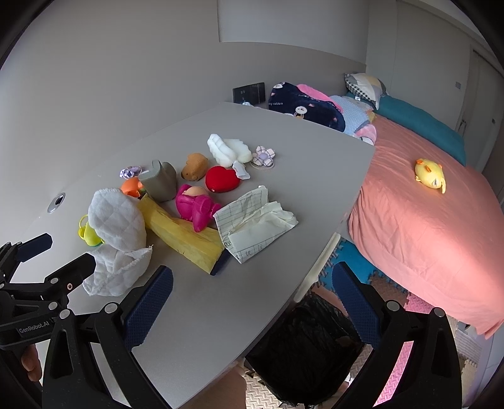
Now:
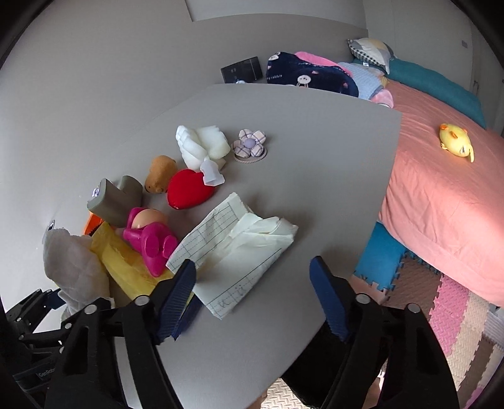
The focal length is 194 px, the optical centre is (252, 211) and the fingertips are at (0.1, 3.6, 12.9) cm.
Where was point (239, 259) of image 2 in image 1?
[264, 229]
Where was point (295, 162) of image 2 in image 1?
[293, 174]
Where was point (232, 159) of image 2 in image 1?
[249, 165]
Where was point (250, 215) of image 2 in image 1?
[276, 203]
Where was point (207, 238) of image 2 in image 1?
[243, 209]
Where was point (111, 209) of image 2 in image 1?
[160, 183]
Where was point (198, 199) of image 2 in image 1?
[230, 187]
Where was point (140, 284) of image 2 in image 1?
[188, 238]
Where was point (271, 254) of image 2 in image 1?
[281, 232]
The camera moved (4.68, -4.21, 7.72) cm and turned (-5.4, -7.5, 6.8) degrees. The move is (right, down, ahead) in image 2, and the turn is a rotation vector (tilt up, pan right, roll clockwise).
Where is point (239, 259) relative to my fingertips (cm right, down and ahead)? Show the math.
Same point in image 1: (264, 229)
Lens distortion: small
Without the rotation = (264, 229) rotated by (5.4, 7.5, -6.8) degrees = (291, 208)
Parallax in x = 291 − 239 = 52 px
Pixels from centre = 291 − 252 = 39 px
Depth = (focal length × move right − pixels from centre × move ahead) ÷ parallax = (194 × 4.68 − 39 × 7.72) ÷ 52 = (907.92 − 301.08) ÷ 52 = 606.84 ÷ 52 = 11.7 cm
Right of the camera = (x − centre x) × depth ÷ focal length = (239 − 252) × 11.7 ÷ 194 = -0.8 cm
Down from the camera = (y − centre y) × depth ÷ focal length = (259 − 211) × 11.7 ÷ 194 = 2.9 cm
From the fingertips = (right, down, depth) − fingertips = (-0.8, 2.9, 11.7) − (0.1, 3.6, 12.9) = (-0.9, -0.7, -1.2) cm
Would closing now pinch that exact spot? yes
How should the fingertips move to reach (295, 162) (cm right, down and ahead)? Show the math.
Same point in image 1: (293, 174)
Lens distortion: small
Without the rotation = (293, 174) rotated by (5.4, 7.5, -6.8) degrees = (316, 146)
Parallax in x = 316 − 295 = 21 px
Pixels from centre = 316 − 252 = 64 px
Depth = (focal length × move right − pixels from centre × move ahead) ÷ parallax = (194 × 4.68 − 64 × 7.72) ÷ 21 = (907.92 − 494.08) ÷ 21 = 413.84 ÷ 21 = 19.7 cm
Right of the camera ≈ 4.6 cm
Down from the camera ≈ -5.1 cm
From the fingertips = (right, down, depth) − fingertips = (4.6, -5.1, 19.7) − (0.1, 3.6, 12.9) = (4.5, -8.7, 6.8) cm
Would closing now pinch that exact spot? no
